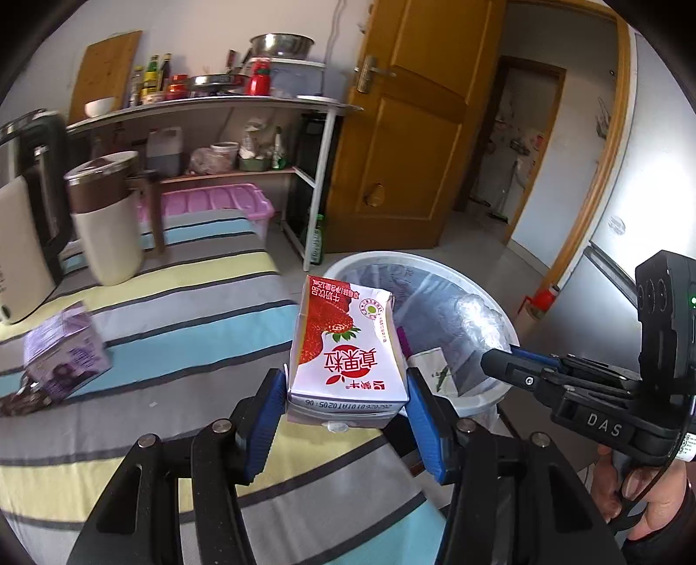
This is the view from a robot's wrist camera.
**Question:** Is the spot at (513, 227) in front of the spot at (289, 239), as seen from the camera? Write 1 for yes and 0 for no.
**Answer:** 0

**Question:** Can you tell how far the spot at (487, 136) is from the camera? (Unit: metres)
**Answer:** It's about 2.25 m away.

**Question:** Where along the depth axis is the spot at (208, 251), counting from the camera? (Unit: metres)
**Answer:** It's 0.30 m away.

**Question:** Estimate the true distance between the spot at (487, 136) and the spot at (444, 304). (Unit: metres)
**Answer:** It's about 3.03 m.

**Question:** is the spot at (369, 194) more distant from the lens than the spot at (486, 127)
Write 1 for yes and 0 for no.
**Answer:** 0

